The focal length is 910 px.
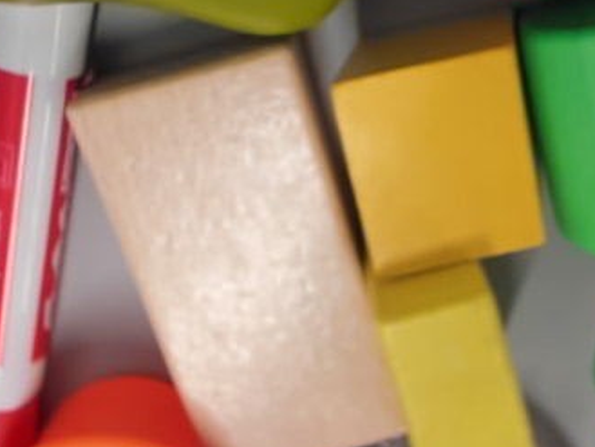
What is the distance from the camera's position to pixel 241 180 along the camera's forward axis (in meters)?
0.18

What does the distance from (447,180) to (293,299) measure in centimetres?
4.4

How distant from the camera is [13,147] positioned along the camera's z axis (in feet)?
0.61

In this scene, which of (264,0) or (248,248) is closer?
(264,0)

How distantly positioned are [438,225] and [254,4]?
53 mm

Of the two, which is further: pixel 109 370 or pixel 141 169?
pixel 109 370

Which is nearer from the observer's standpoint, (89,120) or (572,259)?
(89,120)

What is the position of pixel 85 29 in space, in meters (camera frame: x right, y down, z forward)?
(-0.042, -0.039, 0.185)

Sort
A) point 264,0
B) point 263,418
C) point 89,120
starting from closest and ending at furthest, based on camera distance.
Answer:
point 264,0 < point 89,120 < point 263,418

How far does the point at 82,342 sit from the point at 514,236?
0.342 feet

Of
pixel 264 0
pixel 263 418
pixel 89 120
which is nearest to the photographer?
pixel 264 0

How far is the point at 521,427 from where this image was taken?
172 millimetres

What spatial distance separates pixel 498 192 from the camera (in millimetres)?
167

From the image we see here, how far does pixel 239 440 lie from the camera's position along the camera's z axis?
204mm

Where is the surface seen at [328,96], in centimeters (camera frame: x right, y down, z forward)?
(0.6, -2.7, 19.3)

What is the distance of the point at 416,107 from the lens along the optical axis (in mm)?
161

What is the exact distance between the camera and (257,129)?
178 mm

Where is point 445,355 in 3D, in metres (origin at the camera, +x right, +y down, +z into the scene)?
(0.027, 0.024, 0.167)

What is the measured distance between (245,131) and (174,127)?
1.4 centimetres

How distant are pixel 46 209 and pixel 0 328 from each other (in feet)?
0.09

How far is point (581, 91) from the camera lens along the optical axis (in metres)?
0.16

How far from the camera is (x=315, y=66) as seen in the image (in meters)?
0.19

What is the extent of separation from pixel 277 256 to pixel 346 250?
0.046ft
